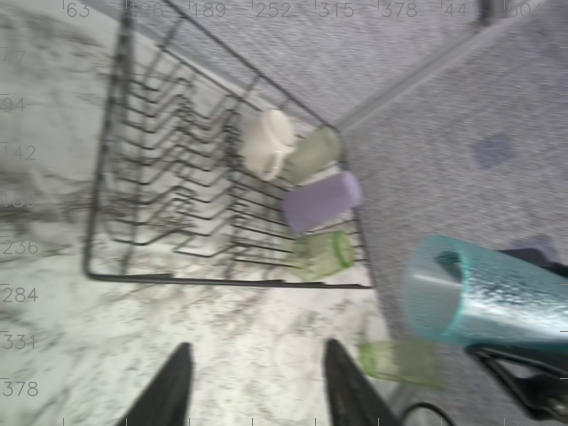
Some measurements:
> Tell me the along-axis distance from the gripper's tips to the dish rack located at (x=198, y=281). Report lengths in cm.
11.1 centimeters
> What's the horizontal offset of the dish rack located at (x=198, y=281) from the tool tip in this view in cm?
left 5.0 centimeters
